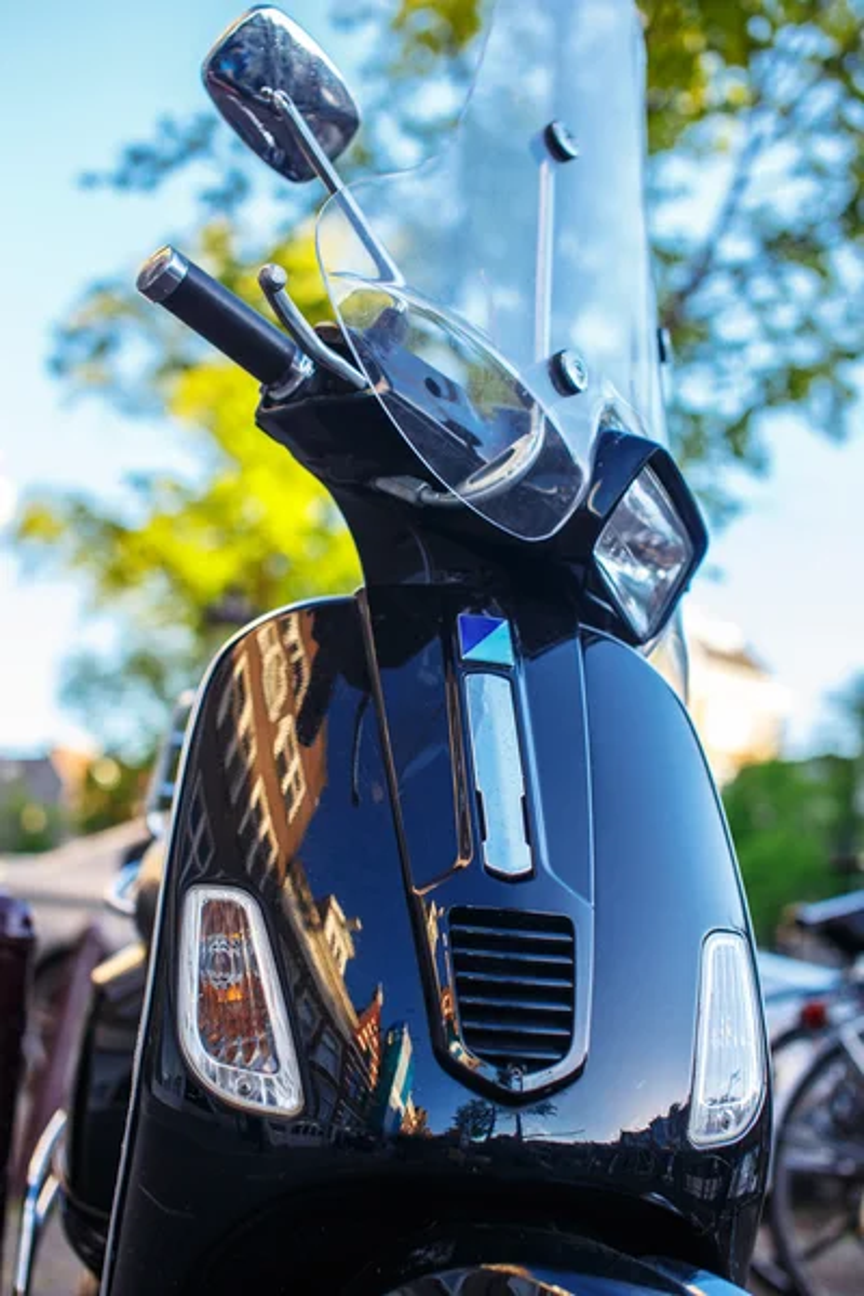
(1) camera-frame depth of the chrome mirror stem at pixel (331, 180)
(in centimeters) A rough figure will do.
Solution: 133 cm
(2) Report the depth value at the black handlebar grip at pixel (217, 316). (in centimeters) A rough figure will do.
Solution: 128 cm
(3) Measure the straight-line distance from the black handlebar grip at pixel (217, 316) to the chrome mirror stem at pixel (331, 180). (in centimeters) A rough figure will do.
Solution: 13 cm
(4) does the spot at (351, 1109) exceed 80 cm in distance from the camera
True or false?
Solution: true
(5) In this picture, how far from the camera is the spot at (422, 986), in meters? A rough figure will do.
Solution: 1.15 m
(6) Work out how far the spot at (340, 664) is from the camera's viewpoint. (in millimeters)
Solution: 1284 mm
